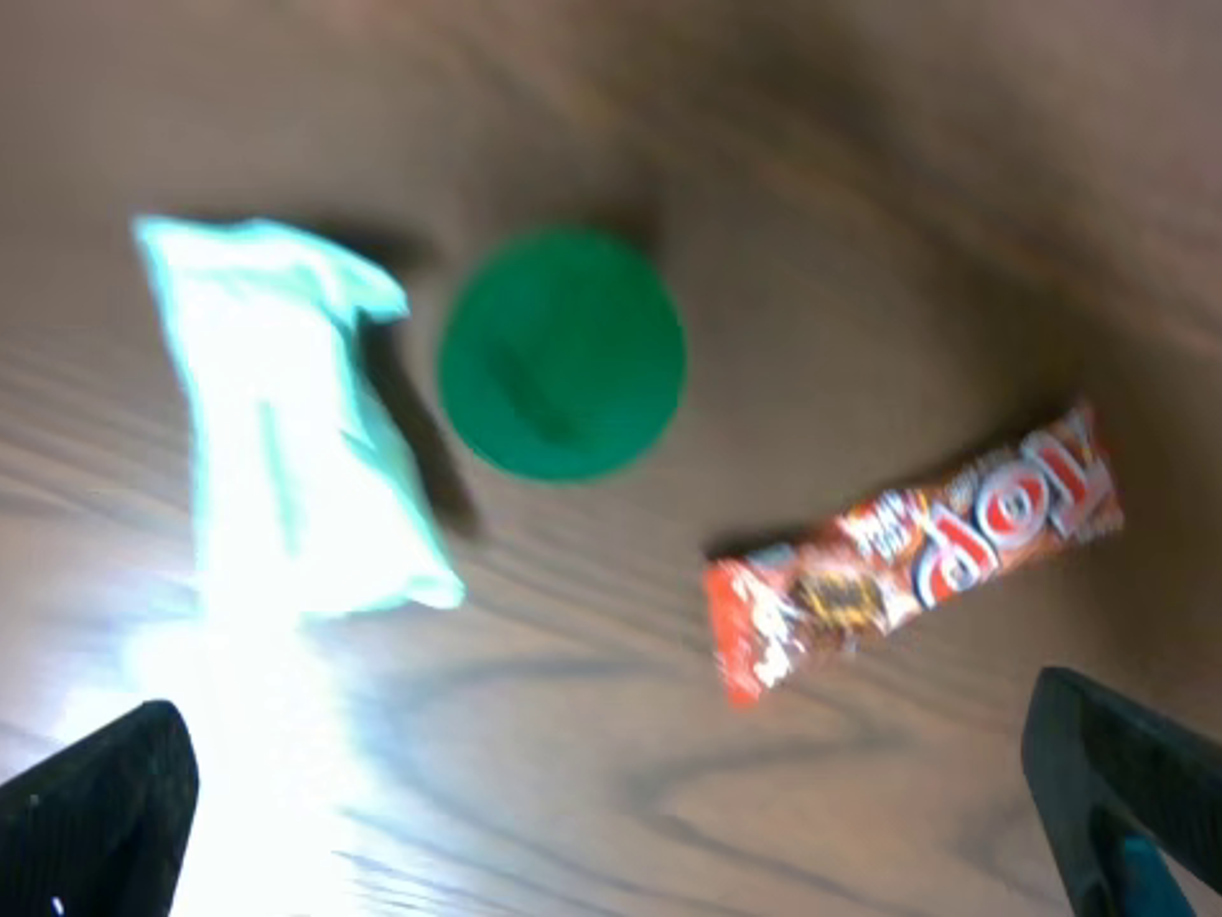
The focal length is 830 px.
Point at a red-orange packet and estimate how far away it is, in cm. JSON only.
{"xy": [813, 597], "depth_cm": 28.9}
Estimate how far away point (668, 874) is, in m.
0.300
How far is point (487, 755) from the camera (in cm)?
28.8
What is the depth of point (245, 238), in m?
0.245
